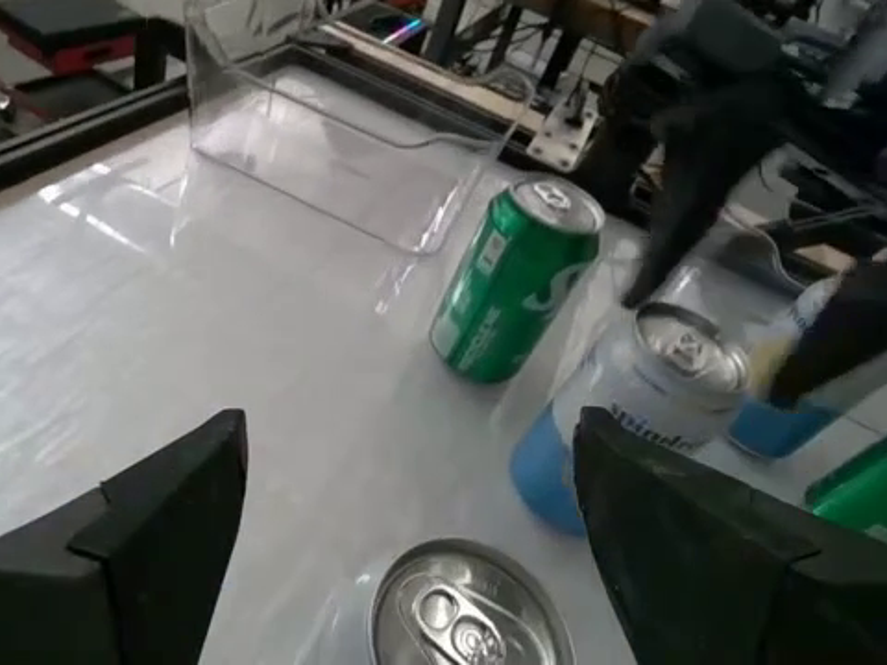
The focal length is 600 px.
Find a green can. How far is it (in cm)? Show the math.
Position in the image: (514, 279)
Endpoints: (449, 366), (572, 187)
Apparent size = sqrt((572 - 449)^2 + (366 - 187)^2) = 217 px
Real size: about 13.0 cm
Depth = focal length * real size / apparent size = 600 * 13.0 / 217 = 35.9 cm
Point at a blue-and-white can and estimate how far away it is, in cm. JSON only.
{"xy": [647, 411], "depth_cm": 25.3}
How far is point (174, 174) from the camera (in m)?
0.475
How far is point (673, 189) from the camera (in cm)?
22.1
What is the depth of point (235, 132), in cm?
54.3
